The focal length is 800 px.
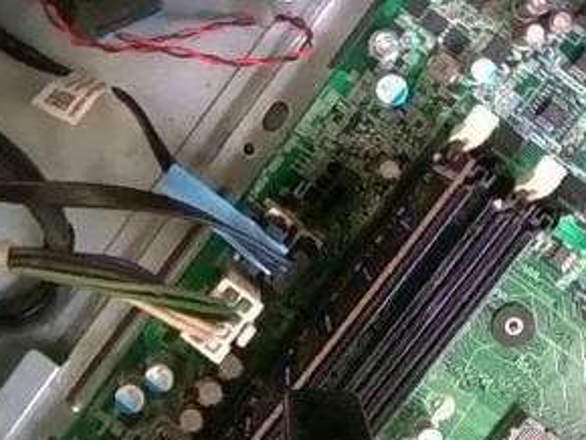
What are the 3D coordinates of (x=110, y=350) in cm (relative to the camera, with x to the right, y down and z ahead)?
(-5.2, 3.7, 22.7)

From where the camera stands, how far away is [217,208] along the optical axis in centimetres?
19.6

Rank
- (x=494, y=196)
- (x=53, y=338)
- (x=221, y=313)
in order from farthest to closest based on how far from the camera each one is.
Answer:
(x=53, y=338)
(x=494, y=196)
(x=221, y=313)

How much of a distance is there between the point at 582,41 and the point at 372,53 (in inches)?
2.18

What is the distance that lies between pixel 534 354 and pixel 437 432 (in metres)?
0.034

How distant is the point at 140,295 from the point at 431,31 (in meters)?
0.102

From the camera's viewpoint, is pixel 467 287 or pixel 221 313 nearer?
pixel 221 313

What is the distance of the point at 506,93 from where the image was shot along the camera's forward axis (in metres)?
0.211

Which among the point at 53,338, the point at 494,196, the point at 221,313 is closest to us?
the point at 221,313

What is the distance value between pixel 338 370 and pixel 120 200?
0.254 feet

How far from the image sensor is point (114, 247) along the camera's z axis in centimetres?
22.5

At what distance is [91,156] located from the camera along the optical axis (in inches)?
8.76

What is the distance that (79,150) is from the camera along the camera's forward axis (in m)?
0.222

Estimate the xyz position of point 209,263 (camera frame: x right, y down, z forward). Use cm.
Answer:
(-2.3, 1.1, 21.5)

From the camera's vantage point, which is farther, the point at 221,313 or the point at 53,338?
the point at 53,338

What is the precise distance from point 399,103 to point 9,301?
0.406ft

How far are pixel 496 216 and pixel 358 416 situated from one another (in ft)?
0.284

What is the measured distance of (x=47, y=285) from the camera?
0.724 feet

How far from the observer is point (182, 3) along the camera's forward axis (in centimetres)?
21.1

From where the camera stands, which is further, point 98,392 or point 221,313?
point 98,392

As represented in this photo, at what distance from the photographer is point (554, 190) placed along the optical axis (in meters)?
0.196

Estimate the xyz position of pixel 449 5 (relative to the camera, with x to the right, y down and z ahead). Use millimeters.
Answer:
(41, -56, 206)

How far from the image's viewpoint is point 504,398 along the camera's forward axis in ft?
0.739
